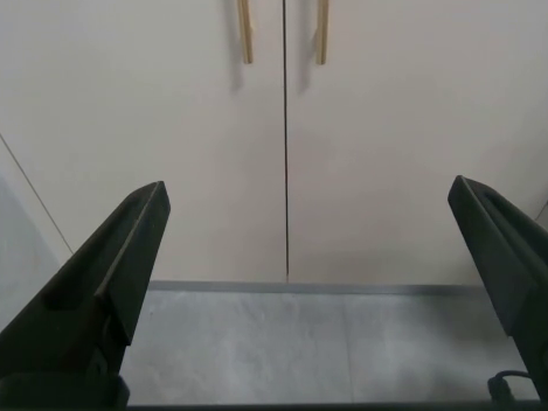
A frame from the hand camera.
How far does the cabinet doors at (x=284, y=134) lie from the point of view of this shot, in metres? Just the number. 0.503
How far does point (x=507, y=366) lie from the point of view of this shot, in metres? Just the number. 0.717
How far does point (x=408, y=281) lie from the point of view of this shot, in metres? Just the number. 0.710
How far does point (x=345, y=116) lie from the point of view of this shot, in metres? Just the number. 0.480
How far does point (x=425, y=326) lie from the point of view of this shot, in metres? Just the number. 0.774
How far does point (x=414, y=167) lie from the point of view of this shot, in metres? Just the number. 0.532
